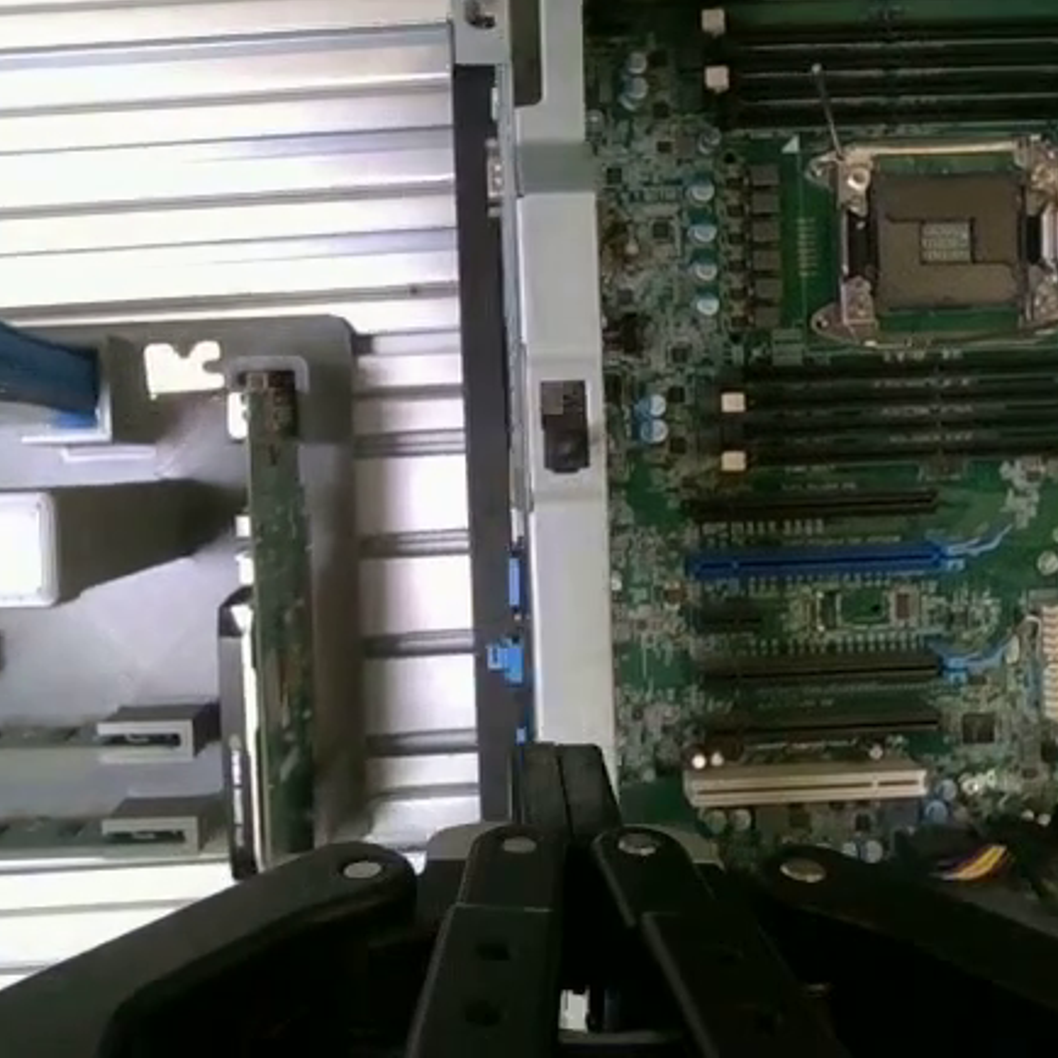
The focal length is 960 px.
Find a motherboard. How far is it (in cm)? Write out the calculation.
Pixel: (932, 279)
Edge pixels: (924, 0), (947, 824)
Span in pixels = sqrt((947 - 924)^2 + (824 - 0)^2) = 824 px
Real span ≈ 30.6 cm
Distance = focal length * real span / span in pixels = 960 * 30.6 / 824 = 35.7 cm
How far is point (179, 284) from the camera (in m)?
0.379
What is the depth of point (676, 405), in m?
0.356
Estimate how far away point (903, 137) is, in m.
0.353
